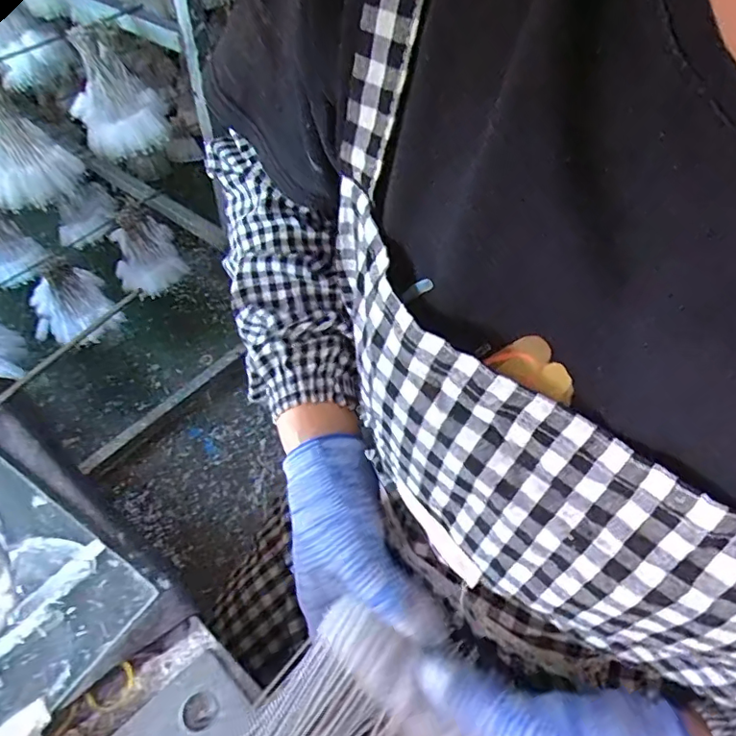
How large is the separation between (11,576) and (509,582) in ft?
1.073

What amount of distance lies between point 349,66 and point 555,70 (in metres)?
0.089

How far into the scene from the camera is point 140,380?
136.9cm

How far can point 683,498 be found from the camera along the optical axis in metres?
0.175

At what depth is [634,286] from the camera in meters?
0.183

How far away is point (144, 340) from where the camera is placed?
1424 millimetres

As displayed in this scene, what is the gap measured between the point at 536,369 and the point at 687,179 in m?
0.078

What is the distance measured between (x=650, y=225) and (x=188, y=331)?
1416 mm

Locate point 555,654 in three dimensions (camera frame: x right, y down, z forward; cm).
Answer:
(11.0, 16.8, 32.3)

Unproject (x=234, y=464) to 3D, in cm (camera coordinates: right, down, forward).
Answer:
(-29.4, 21.3, 122.0)

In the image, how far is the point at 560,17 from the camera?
16.3 centimetres

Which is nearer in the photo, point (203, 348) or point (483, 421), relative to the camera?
point (483, 421)

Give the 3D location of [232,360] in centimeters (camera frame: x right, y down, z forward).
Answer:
(-32.7, -1.7, 133.0)

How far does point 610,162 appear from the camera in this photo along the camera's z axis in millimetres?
171

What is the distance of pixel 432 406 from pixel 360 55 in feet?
0.463

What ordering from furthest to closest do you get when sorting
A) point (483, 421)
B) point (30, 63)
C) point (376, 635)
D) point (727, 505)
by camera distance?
point (30, 63) > point (376, 635) > point (483, 421) > point (727, 505)

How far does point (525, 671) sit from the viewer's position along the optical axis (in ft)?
1.071

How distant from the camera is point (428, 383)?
0.226m

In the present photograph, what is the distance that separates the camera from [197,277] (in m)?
1.556

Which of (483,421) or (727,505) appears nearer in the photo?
(727,505)

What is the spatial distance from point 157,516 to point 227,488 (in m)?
0.150

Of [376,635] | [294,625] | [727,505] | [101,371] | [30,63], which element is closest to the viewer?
[727,505]
